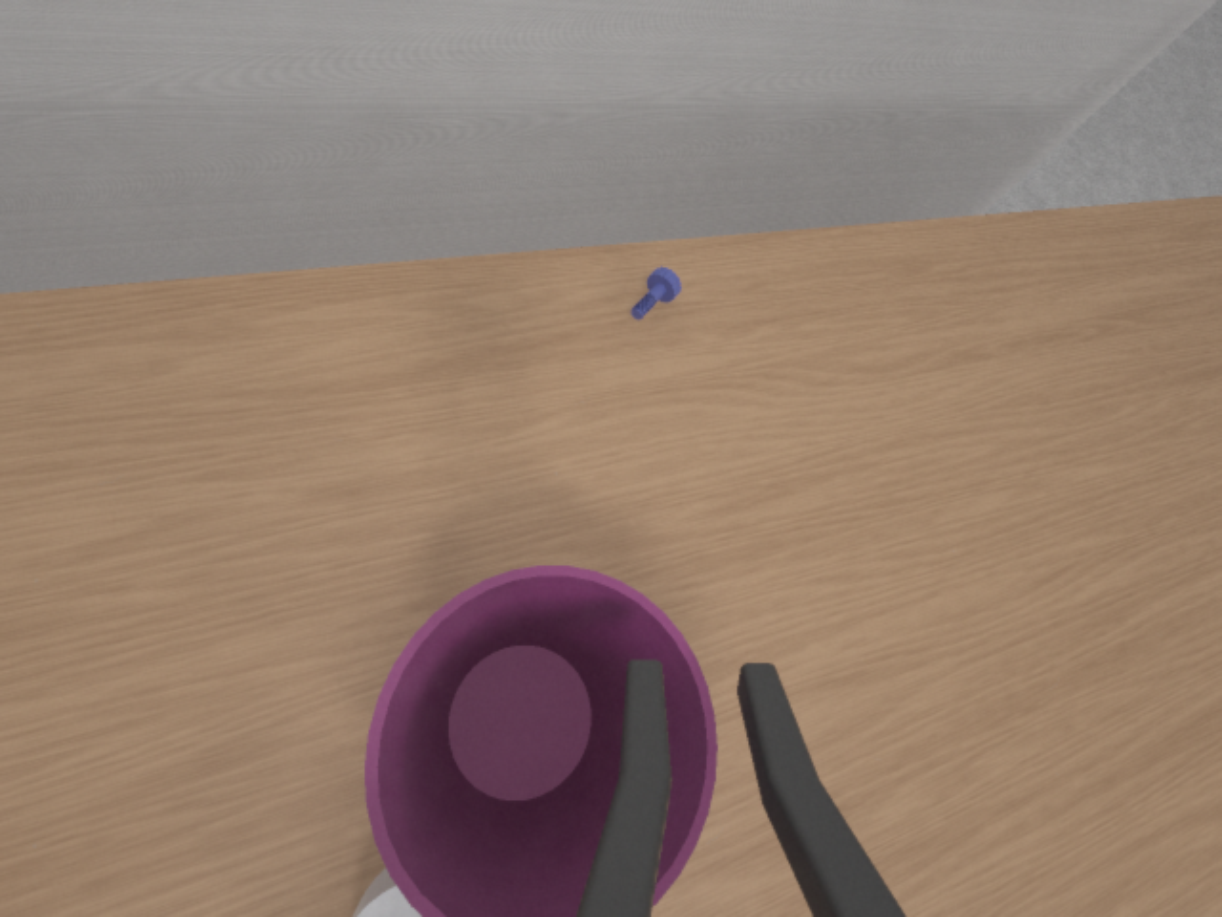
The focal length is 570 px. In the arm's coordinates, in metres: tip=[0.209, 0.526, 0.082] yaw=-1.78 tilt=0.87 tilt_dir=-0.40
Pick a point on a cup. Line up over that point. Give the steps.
Cup: at (526, 744)
Spot straight below the gripper: (629, 679)
Error right in the picture ≈ -0.030 m
Error up in the picture ≈ -0.025 m
Picture right, in the arm's axes = (cos(yaw), sin(yaw)) = (cos(-1.78), sin(-1.78)) = (-0.208, -0.978)
Picture up, in the arm's axes = (-sin(yaw), cos(yaw)) = (0.978, -0.208)
Move = error right × picture right + error up × picture up = -0.030 × (-0.208, -0.978) + (-0.025) × (0.978, -0.208) = (-0.018, 0.035) m
New position = tip + move = (0.209, 0.526) + (-0.018, 0.035) = (0.191, 0.561) m
Length of the move = √((-0.018)² + 0.035²) = 0.039 m
Lined up to begin with (within 0.02 m)? 0.039 ≥ 0.02, so no
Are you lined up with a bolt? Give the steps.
Bolt: at (659, 291)
Spot straight below the gripper: (629, 679)
Error right in the picture ≈ 0.025 m
Error up in the picture ≈ 0.205 m
Picture right, in the arm's axes = (cos(yaw), sin(yaw)) = (cos(-1.78), sin(-1.78)) = (-0.208, -0.978)
Picture up, in the arm's axes = (-sin(yaw), cos(yaw)) = (0.978, -0.208)
Move = error right × picture right + error up × picture up = 0.025 × (-0.208, -0.978) + 0.205 × (0.978, -0.208) = (0.195, -0.067) m
New position = tip + move = (0.209, 0.526) + (0.195, -0.067) = (0.404, 0.459) m
Length of the move = √(0.195² + (-0.067)²) = 0.206 m
Lined up (within 0.02 m)? 0.206 ≥ 0.02, so no
